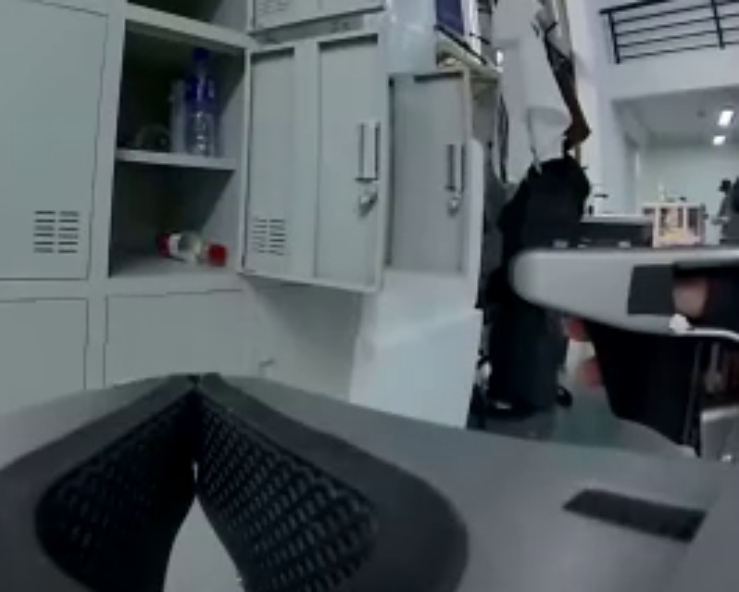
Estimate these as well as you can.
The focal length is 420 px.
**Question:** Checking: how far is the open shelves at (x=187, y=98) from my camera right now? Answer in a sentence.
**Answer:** I'd estimate 0.699 m.

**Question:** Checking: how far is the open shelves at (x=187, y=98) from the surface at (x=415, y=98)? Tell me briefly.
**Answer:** Straight line: 0.482 m.

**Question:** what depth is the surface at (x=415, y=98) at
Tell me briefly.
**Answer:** Around 0.860 m.

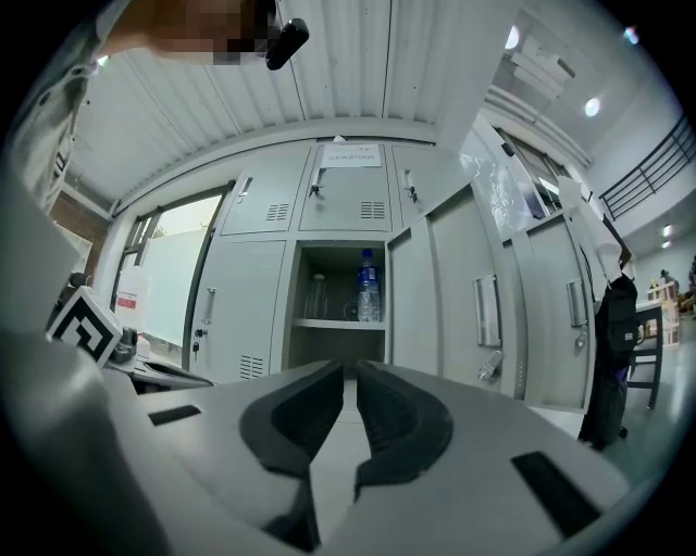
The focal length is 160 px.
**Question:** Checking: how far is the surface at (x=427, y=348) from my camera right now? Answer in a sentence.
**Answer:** I'd estimate 0.250 m.

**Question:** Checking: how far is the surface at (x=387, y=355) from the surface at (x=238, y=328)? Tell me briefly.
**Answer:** Straight line: 0.382 m.

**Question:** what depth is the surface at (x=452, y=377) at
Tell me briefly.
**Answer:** Around 0.200 m.

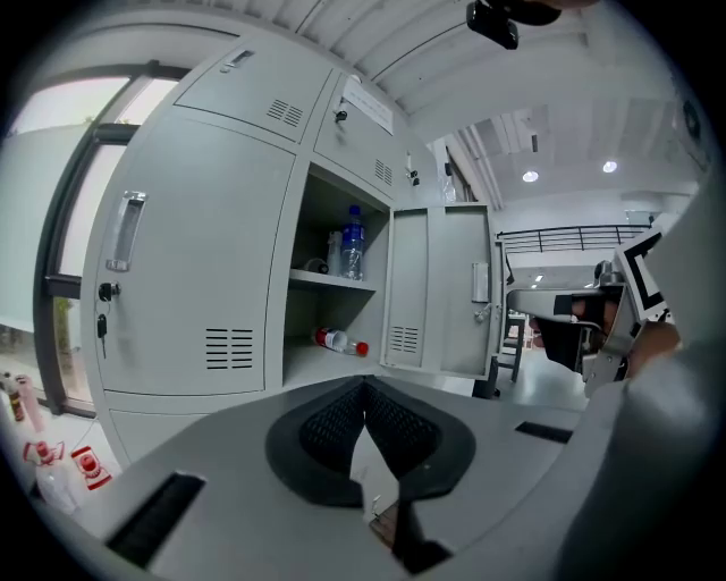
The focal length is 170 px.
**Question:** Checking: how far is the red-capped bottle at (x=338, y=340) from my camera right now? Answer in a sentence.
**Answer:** I'd estimate 0.527 m.

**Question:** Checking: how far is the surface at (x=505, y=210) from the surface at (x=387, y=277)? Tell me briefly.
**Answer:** Straight line: 7.137 m.

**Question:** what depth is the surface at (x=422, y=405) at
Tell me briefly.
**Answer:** Around 0.071 m.

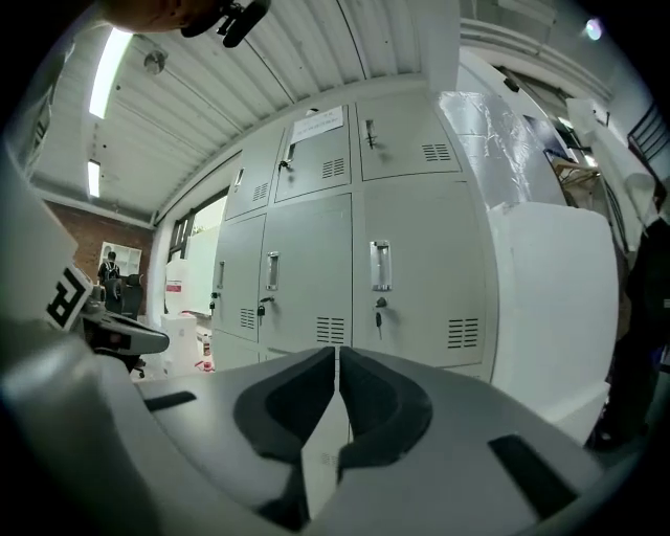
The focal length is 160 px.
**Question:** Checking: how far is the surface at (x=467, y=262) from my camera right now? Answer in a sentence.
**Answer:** I'd estimate 0.278 m.

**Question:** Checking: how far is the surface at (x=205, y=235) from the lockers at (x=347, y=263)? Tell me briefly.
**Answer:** Straight line: 2.734 m.

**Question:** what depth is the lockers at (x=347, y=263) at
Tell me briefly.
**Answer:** Around 0.370 m.

